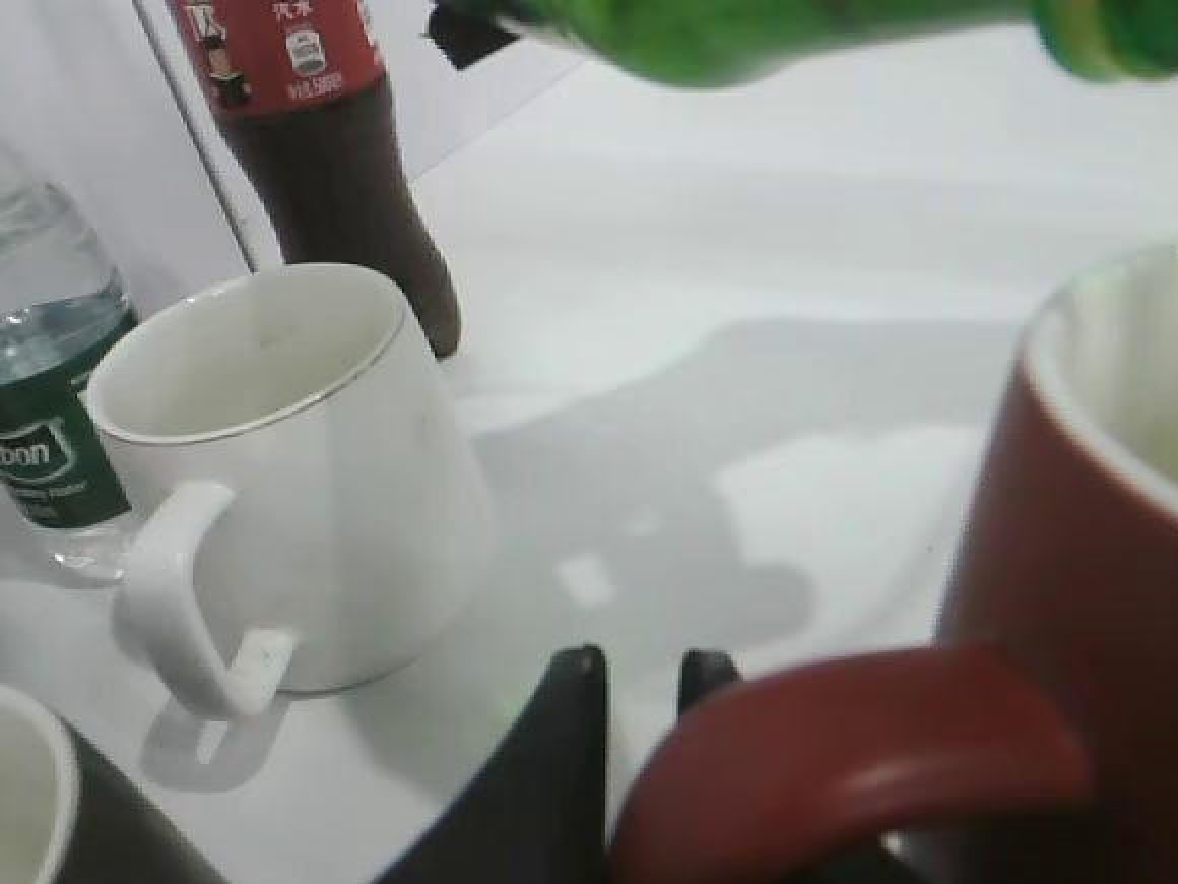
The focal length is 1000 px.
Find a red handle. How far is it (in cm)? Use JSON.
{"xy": [841, 763], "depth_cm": 6.7}
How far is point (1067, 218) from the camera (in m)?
0.406
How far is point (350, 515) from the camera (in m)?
0.247
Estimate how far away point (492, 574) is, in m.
0.296
